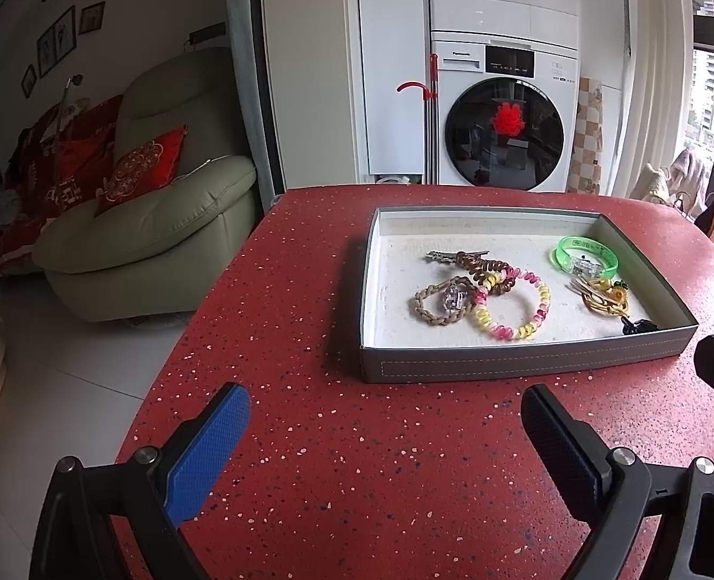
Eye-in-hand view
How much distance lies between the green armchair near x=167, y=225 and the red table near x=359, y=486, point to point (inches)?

35.1

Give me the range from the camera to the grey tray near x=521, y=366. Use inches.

7.9

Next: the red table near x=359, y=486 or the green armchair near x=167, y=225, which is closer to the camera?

red table

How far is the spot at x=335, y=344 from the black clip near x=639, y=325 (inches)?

10.1

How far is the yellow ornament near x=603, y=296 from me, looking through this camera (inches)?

9.7

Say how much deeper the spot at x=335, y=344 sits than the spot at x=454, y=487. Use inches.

4.0

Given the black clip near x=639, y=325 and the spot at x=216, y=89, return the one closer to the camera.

black clip near x=639, y=325

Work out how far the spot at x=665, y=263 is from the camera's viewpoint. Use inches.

11.4

